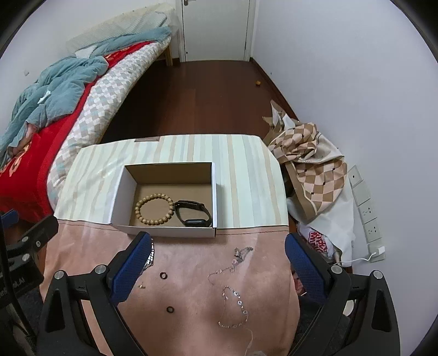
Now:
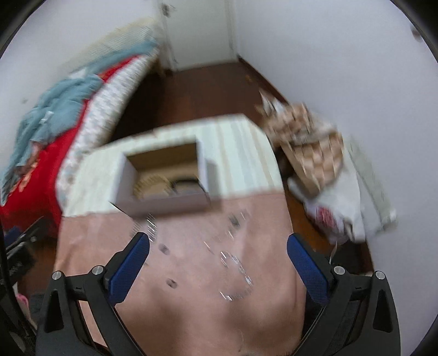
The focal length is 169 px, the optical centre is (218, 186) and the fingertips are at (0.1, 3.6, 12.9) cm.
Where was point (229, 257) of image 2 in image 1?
[229, 290]
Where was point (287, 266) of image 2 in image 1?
[283, 302]
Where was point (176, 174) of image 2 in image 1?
[181, 195]
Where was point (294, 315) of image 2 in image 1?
[282, 343]
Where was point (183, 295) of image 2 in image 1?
[180, 320]
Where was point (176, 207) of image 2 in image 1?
[178, 235]
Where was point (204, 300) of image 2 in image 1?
[201, 327]
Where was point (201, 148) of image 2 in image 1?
[213, 173]
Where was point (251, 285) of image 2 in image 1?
[247, 317]
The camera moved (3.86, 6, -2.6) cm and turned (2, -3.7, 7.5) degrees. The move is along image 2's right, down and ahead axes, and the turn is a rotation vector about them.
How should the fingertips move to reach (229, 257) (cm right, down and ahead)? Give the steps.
In image 1: (229, 290)
Lens distortion: too large to triangulate
Depth ≈ 26.3 cm
Right of the camera ≈ 1.9 cm
Down from the camera ≈ 11.9 cm
Offset = (right, down, depth) - fingertips = (1.9, 11.9, 26.3) - (0.1, 3.6, 12.9) = (1.8, 8.3, 13.4) cm
If I closed now, would that point be between the fingertips? no
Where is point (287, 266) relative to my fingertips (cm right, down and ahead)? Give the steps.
In image 1: (283, 302)
Lens distortion: too large to triangulate
Depth ≈ 24.3 cm
Right of the camera ≈ 11.7 cm
Down from the camera ≈ 13.4 cm
Offset = (right, down, depth) - fingertips = (11.7, 13.4, 24.3) - (0.1, 3.6, 12.9) = (11.6, 9.8, 11.4) cm
If I closed now, would that point be between the fingertips? no
